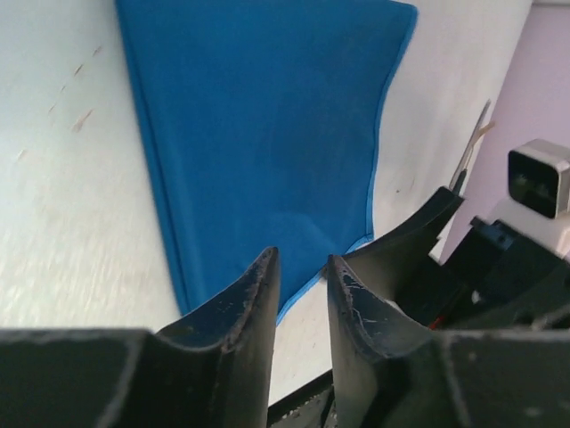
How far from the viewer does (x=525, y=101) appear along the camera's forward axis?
745 millimetres

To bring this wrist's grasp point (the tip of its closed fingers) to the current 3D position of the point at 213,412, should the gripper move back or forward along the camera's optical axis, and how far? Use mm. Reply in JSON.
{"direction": "back", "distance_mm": 92}

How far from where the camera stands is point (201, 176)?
8.79 inches

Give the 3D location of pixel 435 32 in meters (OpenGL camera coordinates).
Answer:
(0.163, 0.197, -0.406)

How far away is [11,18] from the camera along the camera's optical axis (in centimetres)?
13.8

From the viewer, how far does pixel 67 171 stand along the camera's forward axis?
16.9 cm

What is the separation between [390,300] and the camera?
0.962ft

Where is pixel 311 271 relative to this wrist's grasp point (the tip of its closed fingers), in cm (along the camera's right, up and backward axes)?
(1.8, -3.6, -21.5)

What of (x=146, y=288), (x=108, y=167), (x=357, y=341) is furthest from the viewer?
(x=146, y=288)

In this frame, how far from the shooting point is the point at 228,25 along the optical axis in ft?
0.664

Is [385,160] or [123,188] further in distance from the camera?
[385,160]

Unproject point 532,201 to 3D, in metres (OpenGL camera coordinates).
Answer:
(0.165, 0.009, -0.245)

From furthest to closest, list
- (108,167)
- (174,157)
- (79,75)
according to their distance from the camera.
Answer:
(174,157), (108,167), (79,75)

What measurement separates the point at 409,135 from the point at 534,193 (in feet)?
0.729

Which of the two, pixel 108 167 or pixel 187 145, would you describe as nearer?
pixel 108 167

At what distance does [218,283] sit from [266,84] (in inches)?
5.33

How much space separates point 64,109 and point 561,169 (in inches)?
10.26

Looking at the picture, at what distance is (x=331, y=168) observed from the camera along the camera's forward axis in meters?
0.331

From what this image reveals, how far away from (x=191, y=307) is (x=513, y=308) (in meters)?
0.194

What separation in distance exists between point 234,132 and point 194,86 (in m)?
0.039

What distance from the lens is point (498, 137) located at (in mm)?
773

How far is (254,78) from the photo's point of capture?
228 millimetres

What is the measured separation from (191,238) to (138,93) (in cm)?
8.9

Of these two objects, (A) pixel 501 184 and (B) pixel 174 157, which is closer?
(B) pixel 174 157

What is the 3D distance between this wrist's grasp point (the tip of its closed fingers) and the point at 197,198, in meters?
0.099

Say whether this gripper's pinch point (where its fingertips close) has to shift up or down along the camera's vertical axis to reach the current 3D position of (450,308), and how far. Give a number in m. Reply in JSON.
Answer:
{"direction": "down", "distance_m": 0.048}

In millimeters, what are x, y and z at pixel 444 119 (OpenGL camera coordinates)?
(225, 132, -526)
